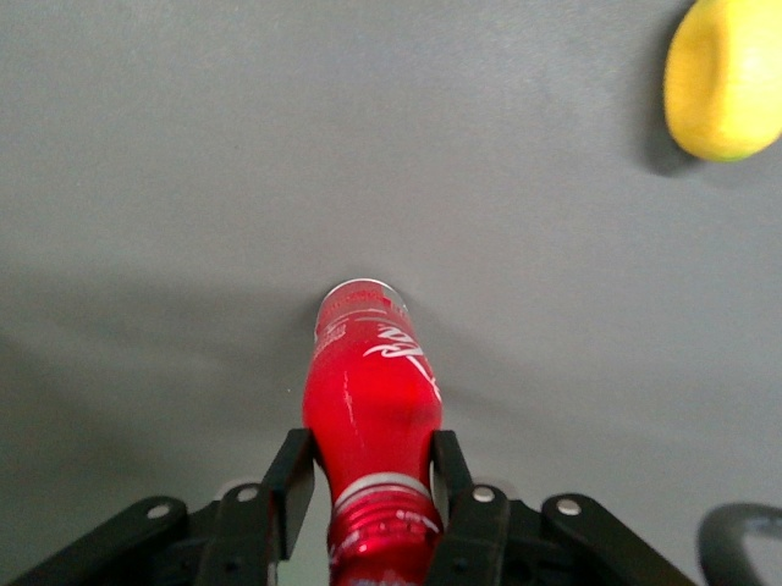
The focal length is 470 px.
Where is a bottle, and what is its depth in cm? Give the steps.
Position in the image: (373, 408)
Edge pixels: (313, 432), (431, 432)
Size in pixels = 431 - 313 = 118 px
Actual size ~ 3.7 cm
Depth = focal length * actual size / size in pixels = 470 * 3.7 / 118 = 14.7 cm
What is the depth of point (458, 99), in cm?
25.5
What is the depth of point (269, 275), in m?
0.28
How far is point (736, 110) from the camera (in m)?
0.22
